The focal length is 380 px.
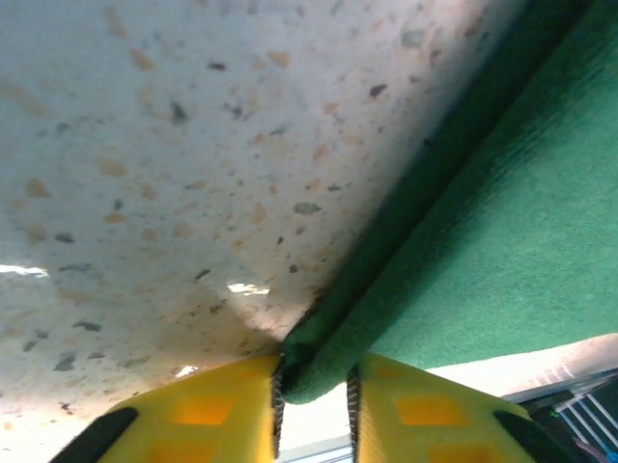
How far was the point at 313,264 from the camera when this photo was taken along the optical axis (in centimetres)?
6.9

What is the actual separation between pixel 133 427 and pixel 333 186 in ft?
0.159

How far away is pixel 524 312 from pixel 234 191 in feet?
0.341

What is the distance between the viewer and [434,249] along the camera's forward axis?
6.3 cm

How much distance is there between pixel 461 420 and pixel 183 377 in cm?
5.5

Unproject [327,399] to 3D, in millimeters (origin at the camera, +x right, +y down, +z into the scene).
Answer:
(6, 57, 126)

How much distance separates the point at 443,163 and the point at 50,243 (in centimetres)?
5.6

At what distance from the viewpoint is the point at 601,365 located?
382 millimetres

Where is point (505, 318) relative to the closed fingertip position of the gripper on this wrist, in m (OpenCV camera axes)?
(0.058, -0.008, 0.019)

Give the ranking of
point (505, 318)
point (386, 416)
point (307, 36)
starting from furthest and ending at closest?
point (505, 318) → point (386, 416) → point (307, 36)

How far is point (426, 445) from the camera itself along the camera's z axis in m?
0.056

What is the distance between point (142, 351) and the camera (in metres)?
0.068

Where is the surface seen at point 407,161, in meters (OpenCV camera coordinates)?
(0.016, -0.011, 0.060)

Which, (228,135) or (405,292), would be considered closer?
(228,135)

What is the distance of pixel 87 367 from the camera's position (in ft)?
0.214

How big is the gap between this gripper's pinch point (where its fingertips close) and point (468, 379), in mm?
131

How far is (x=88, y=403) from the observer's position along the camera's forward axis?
0.073m

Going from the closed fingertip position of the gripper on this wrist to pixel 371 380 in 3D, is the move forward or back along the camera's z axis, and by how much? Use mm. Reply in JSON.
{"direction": "back", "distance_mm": 20}

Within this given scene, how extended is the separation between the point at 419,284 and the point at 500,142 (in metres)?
0.027

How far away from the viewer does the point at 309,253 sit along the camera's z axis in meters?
0.066

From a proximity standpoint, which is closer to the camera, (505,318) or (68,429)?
(68,429)

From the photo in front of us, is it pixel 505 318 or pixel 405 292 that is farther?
pixel 505 318

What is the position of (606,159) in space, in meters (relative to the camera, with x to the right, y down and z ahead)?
(0.054, -0.013, 0.068)

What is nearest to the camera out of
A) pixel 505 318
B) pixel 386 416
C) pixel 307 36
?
pixel 307 36

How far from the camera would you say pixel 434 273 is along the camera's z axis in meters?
0.065

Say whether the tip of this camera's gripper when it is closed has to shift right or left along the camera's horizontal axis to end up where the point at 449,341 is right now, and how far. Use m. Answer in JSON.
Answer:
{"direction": "right", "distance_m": 0.039}

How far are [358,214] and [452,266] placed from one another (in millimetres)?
26
